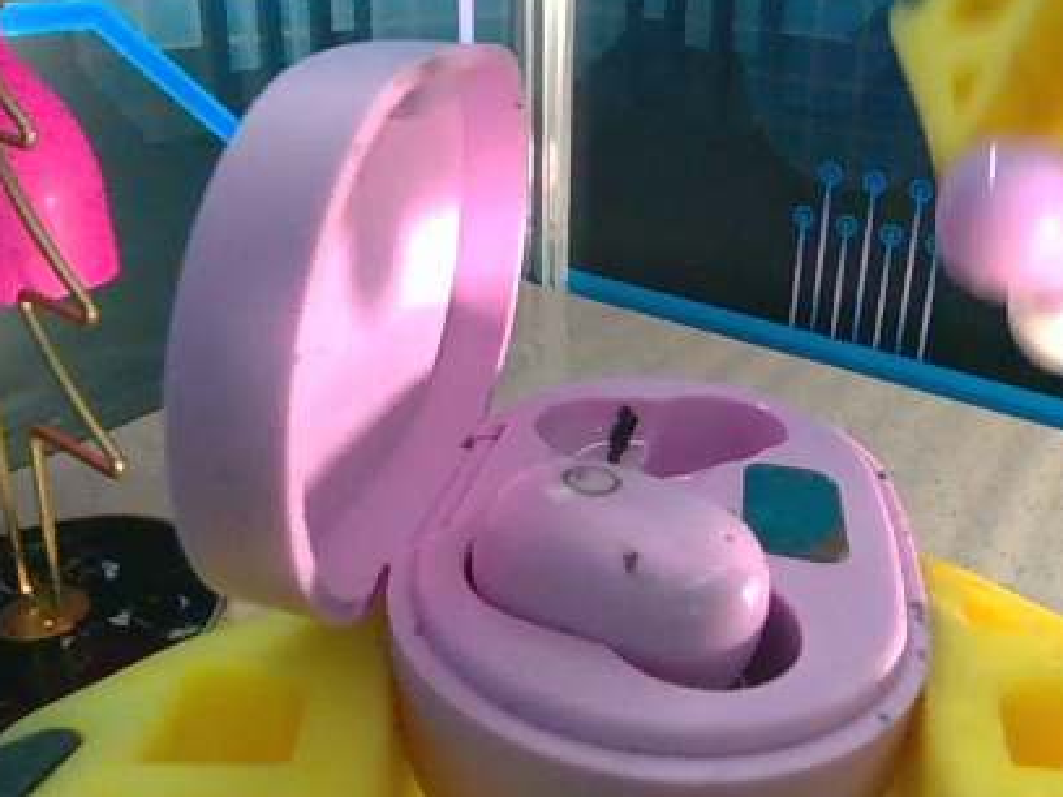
If the small display at (790, 506) were picked up and set down at the lilac earbud at (1022, 233), which way would it have moved across the image: left or right?
Answer: right
Up or down in the image: which way must the small display at (790, 506) move to reach the lilac charging case at (350, 274)?
Answer: up
To end up at the lilac earbud at (1022, 233), should the seated earbud at (618, 558) be nudged left or right?
Answer: right
Which way along the image's horizontal axis does the small display at (790, 506) need to go to meet the lilac charging case at (350, 274)? Reply with left or right.
Answer: left
With the lilac earbud at (1022, 233) as the reference, is the seated earbud at (618, 558) down or up on screen?
Answer: down
